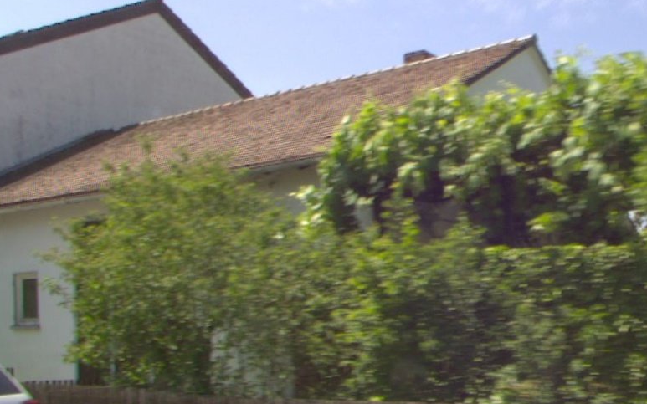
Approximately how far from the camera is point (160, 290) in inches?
387

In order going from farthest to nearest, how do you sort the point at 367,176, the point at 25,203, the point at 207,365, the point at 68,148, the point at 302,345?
1. the point at 68,148
2. the point at 25,203
3. the point at 207,365
4. the point at 367,176
5. the point at 302,345

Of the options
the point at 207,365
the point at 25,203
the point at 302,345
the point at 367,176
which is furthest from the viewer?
the point at 25,203

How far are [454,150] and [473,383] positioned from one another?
8.95 ft

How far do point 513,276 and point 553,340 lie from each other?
2.37ft

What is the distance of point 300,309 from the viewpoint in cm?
1032

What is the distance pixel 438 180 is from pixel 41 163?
43.1ft

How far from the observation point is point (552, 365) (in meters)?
7.18

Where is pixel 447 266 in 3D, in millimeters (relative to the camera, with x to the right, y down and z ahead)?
(1114, 543, 7432)

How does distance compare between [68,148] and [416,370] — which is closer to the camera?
[416,370]

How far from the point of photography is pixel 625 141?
305 inches

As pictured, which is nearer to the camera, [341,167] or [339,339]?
[339,339]

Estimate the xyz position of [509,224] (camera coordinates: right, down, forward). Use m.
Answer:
(2.10, 0.21, 9.20)

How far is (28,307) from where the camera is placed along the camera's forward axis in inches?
664

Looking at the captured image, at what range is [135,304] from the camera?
32.6 ft

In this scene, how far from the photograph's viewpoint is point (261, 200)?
10.5 m

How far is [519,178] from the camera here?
8.94m

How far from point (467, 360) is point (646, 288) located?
1.82 meters

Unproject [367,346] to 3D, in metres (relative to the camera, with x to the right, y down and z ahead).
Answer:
(0.49, 1.58, 9.43)

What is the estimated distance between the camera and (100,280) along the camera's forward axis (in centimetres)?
1113

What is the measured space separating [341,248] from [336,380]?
1.55 meters

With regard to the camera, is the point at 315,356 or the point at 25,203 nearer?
the point at 315,356

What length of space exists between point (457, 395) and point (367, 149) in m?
3.42
